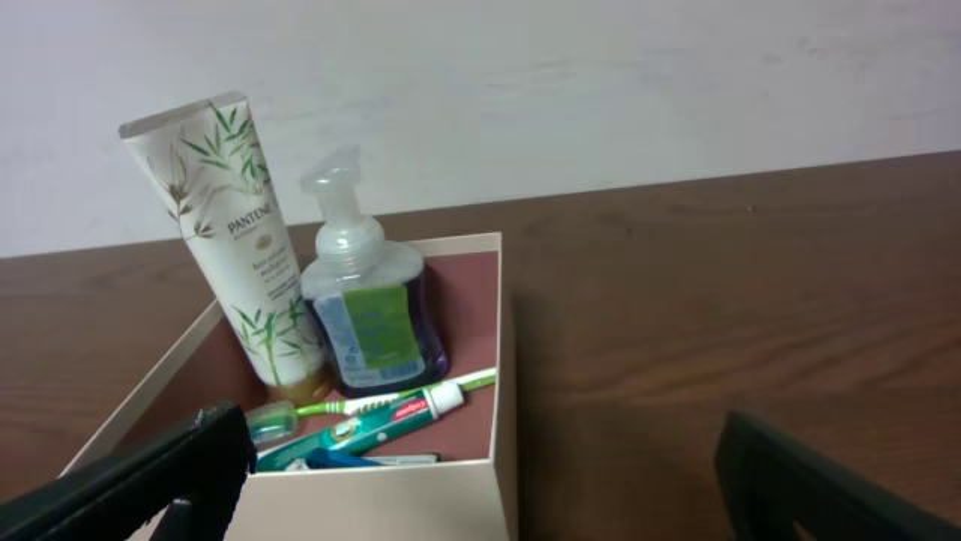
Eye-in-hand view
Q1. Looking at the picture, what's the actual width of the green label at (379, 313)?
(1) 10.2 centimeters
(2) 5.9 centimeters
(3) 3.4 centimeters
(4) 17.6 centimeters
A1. 3

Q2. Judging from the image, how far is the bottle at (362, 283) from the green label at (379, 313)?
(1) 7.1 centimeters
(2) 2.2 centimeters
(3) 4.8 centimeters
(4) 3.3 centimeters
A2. 2

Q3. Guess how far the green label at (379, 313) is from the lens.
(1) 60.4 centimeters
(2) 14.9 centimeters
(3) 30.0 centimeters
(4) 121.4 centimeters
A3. 3

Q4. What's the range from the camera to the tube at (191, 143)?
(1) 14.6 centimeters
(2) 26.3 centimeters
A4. 2

